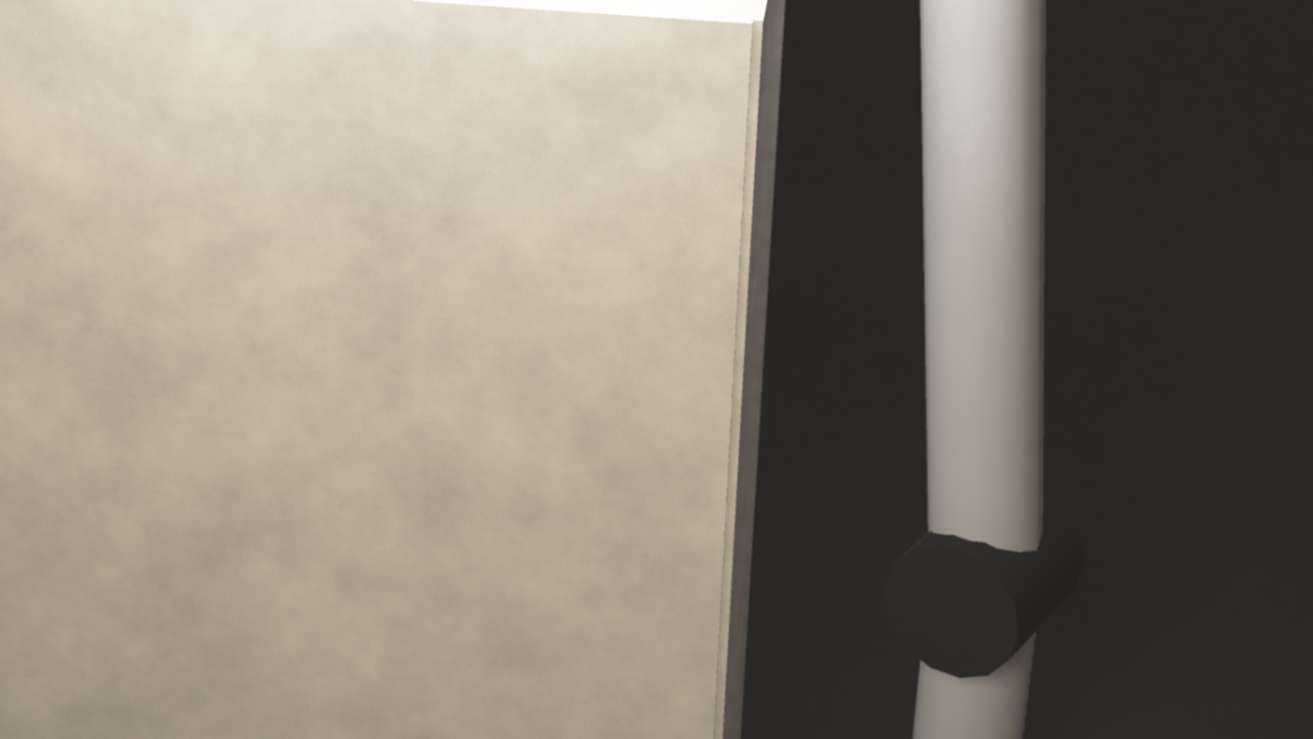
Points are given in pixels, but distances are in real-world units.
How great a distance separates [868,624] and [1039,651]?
13.0 cm

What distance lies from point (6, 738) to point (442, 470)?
0.327 meters

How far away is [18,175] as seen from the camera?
51.26 inches

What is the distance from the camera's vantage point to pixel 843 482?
2.123 metres

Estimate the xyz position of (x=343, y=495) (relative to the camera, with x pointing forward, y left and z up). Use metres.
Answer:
(1.370, 0.169, -0.068)

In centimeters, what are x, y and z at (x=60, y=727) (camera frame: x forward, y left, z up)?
(146.1, 34.3, -20.6)

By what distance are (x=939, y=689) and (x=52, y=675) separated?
0.560m

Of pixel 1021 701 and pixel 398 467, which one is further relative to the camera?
pixel 1021 701

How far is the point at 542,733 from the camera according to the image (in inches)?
56.22

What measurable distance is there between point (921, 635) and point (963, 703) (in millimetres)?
59

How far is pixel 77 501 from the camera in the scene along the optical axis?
1.389 meters

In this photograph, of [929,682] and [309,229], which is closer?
[309,229]

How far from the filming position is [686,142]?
49.42 inches

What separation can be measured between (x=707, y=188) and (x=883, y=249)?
129.0 cm

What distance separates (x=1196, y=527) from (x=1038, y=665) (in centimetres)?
26.0

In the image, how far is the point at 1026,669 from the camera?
1.633 meters

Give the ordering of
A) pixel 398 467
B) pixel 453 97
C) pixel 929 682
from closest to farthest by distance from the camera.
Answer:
pixel 453 97 → pixel 398 467 → pixel 929 682

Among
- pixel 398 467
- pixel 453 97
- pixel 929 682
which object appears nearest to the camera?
pixel 453 97

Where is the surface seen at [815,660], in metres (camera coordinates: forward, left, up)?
(1.886, -0.118, -0.216)

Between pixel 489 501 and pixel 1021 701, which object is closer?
pixel 489 501

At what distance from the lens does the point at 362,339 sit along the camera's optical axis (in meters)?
1.325

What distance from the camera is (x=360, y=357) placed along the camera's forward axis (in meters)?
1.330

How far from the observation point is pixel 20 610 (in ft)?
4.680
